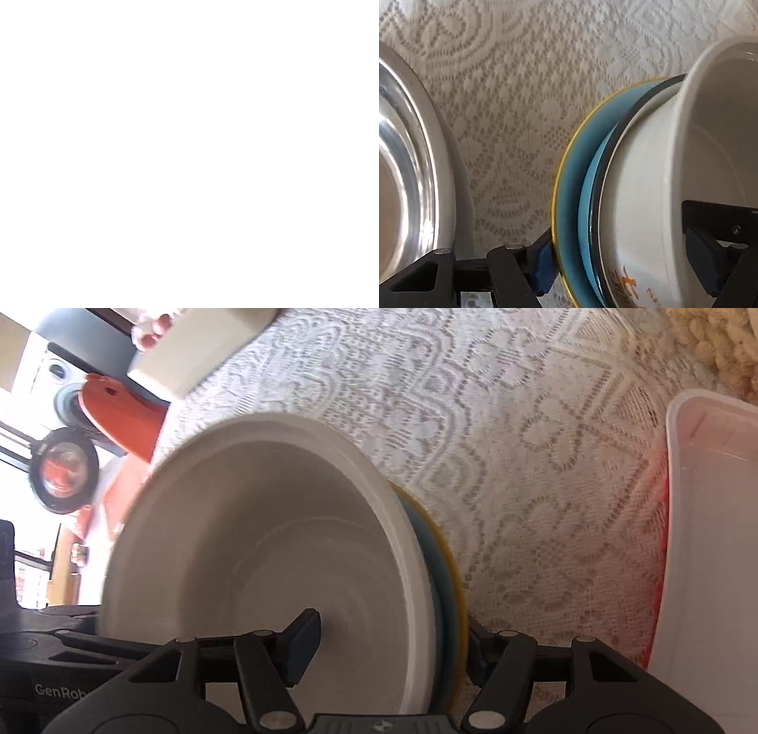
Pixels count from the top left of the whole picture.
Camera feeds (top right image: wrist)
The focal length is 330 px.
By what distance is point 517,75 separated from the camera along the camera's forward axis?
0.719 feet

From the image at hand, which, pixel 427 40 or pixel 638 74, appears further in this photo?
pixel 638 74

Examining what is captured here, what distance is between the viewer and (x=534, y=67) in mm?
224

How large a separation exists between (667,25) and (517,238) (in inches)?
8.58

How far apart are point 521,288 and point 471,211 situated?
12.2 cm

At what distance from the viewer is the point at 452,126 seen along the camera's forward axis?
199mm

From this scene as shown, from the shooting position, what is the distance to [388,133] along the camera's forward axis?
0.167 metres

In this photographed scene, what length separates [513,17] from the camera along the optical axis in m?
0.229

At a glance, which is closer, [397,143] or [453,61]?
[397,143]

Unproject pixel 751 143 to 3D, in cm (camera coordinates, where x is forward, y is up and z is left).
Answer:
(15.9, 0.6, -9.9)

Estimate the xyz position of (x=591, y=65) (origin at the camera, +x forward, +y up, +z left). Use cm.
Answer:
(23.7, 6.5, -1.6)

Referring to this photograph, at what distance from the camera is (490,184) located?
197mm

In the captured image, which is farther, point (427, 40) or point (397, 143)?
point (427, 40)

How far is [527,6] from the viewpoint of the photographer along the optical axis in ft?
0.770

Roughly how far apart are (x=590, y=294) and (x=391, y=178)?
0.428 ft

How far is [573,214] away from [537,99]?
11.8 centimetres

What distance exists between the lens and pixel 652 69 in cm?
25.2

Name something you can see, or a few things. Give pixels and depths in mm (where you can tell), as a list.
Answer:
- blue plate [574, 194]
- white bowl [752, 143]: 159 mm
